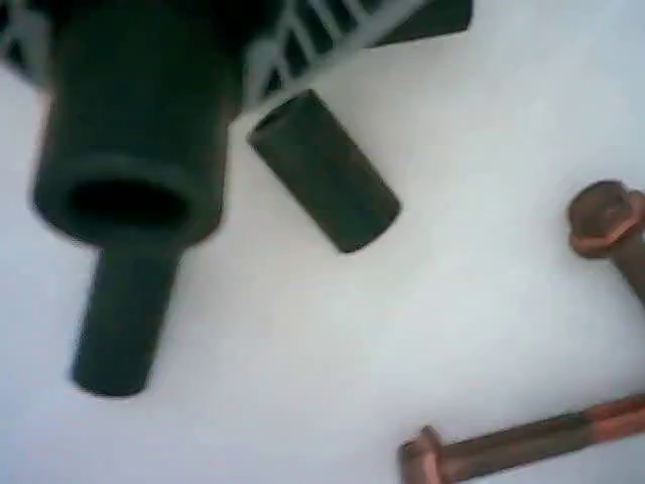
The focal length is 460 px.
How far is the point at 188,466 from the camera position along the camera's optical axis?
0.217 m

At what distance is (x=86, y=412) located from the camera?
22.9 centimetres

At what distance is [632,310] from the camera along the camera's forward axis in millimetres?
231

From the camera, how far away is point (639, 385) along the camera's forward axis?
217 mm

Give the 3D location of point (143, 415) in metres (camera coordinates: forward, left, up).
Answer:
(0.227, 0.085, -0.089)

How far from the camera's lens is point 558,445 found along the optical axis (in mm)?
193

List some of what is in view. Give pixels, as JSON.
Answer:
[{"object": "sleeve", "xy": [132, 193]}]

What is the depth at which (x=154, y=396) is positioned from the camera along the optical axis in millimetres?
231

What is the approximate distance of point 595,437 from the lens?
19.3cm

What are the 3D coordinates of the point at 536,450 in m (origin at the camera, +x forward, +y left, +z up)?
(0.194, -0.093, -0.091)

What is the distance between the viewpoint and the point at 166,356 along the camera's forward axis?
237 millimetres
